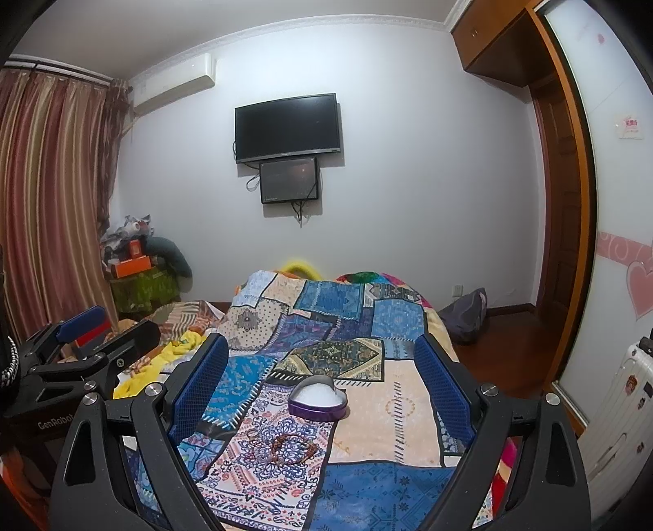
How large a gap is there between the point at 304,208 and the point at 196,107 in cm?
128.2

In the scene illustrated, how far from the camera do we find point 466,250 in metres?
1.65

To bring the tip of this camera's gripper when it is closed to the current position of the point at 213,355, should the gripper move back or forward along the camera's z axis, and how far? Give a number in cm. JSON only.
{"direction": "back", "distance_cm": 3.2}

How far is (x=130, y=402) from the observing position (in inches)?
2.45

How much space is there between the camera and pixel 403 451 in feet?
0.92

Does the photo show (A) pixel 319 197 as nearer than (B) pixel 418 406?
No

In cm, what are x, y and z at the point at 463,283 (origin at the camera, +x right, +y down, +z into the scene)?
(112.1, 10.3, 172.2)

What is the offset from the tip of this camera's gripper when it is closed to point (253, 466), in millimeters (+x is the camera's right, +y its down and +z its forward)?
(-94, 245, 143)

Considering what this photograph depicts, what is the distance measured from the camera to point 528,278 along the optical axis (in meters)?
1.64

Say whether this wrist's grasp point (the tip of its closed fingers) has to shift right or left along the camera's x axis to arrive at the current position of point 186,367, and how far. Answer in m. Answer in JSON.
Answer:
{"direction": "left", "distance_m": 0.053}

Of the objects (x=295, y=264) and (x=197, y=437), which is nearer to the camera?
(x=197, y=437)

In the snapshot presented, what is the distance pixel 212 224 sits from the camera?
5.885 feet

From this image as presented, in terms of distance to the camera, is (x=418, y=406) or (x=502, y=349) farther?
(x=502, y=349)

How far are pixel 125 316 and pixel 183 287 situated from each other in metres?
0.58

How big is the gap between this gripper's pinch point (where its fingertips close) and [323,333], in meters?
0.62

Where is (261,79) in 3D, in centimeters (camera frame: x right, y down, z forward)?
(-42.9, -144.9, 147.8)

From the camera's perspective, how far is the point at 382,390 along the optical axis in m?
0.44

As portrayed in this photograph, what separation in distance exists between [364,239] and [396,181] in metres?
0.46

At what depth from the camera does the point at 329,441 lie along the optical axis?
31.5 cm

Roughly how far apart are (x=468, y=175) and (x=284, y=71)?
5.140ft

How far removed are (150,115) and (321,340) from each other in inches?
95.12

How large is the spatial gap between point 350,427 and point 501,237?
1929mm

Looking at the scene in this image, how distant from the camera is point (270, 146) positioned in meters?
1.54

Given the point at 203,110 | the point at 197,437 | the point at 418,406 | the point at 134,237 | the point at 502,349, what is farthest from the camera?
the point at 203,110

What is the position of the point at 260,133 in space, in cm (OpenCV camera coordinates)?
(-39.7, -93.7, 152.5)

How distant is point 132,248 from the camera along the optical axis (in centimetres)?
140.5

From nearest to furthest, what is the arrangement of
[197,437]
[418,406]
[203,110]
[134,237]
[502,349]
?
[197,437] < [418,406] < [502,349] < [134,237] < [203,110]
